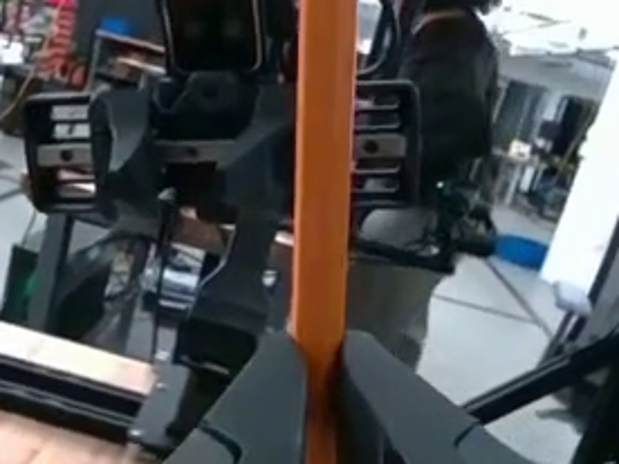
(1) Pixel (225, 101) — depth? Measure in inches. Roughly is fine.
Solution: 13
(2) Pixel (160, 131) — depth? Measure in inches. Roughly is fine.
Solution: 13
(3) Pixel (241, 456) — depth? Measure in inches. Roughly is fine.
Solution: 3
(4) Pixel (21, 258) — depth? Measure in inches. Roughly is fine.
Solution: 81
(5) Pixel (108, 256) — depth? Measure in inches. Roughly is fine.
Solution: 90
